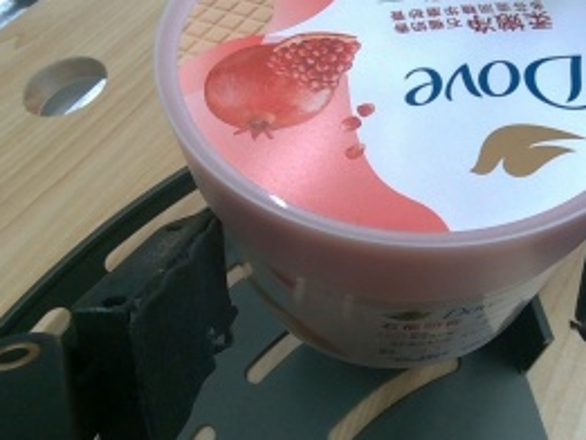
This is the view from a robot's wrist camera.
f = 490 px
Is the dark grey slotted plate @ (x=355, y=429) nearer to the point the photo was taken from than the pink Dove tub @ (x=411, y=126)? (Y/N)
N
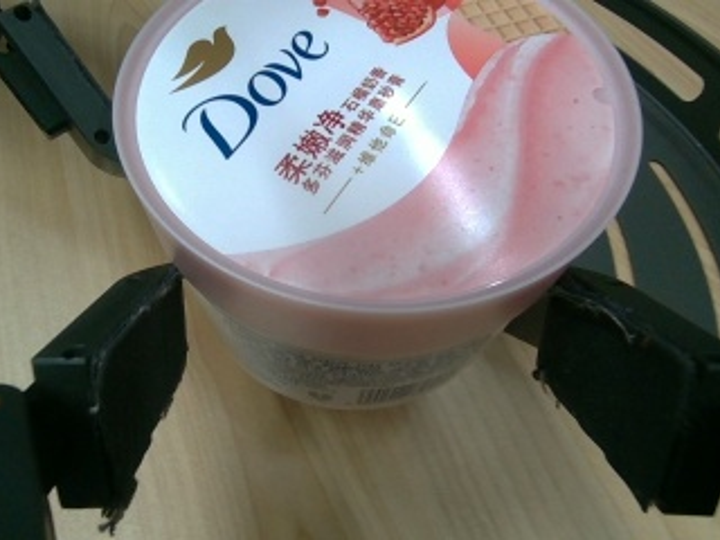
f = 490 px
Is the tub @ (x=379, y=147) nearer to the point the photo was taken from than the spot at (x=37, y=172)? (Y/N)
Y
